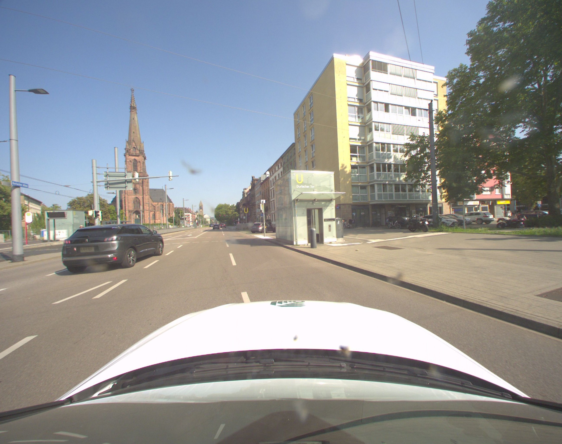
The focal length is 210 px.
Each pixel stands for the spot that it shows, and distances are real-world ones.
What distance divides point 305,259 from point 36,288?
27.0 ft

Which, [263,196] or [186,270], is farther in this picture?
[263,196]

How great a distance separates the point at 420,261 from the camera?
23.3 feet

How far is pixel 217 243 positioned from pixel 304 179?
335 inches

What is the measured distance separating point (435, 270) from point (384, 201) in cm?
2427

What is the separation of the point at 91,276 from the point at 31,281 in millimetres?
1608

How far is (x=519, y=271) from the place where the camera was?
5543 mm

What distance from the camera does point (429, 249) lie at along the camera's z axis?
9.56 m

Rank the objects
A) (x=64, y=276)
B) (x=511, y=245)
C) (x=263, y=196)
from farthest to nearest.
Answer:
1. (x=263, y=196)
2. (x=511, y=245)
3. (x=64, y=276)

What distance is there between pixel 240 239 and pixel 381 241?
11.8 meters

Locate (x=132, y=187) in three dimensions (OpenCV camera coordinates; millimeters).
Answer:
(-13004, -2787, 17893)

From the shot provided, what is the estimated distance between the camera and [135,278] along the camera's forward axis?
6.38 m

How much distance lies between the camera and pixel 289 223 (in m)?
12.5

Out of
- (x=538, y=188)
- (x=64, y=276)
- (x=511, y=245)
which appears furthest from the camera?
(x=538, y=188)

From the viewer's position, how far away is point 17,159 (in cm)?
1039

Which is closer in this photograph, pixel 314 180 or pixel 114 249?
pixel 114 249

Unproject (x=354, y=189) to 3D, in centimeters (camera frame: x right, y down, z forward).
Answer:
(943, -419, 2853)

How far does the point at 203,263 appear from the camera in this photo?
8.29 metres

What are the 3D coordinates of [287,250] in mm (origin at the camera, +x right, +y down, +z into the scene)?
(140, 1564, 11285)

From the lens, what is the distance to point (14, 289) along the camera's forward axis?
19.1 feet

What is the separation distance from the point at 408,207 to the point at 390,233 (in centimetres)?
1717

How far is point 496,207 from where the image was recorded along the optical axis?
36.9 m

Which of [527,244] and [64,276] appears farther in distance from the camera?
[527,244]
